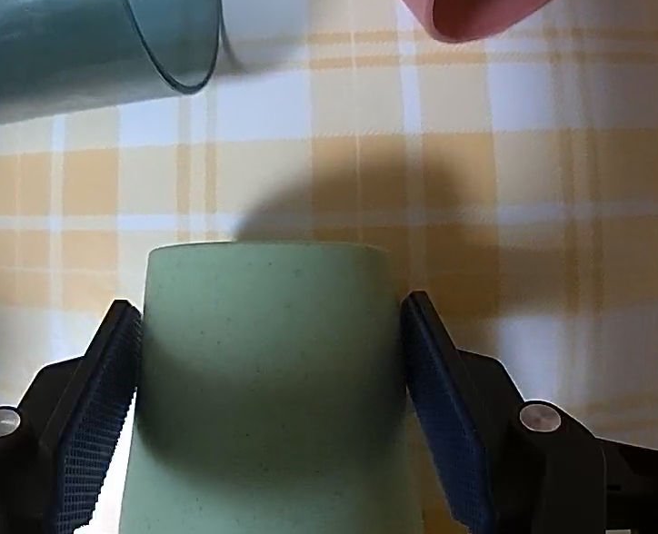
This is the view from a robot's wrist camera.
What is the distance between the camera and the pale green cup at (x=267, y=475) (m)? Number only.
0.090
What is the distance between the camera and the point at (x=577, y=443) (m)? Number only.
0.075
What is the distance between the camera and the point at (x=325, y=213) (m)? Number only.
0.147
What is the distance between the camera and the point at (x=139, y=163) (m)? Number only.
0.151
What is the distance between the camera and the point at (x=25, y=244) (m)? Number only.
0.156
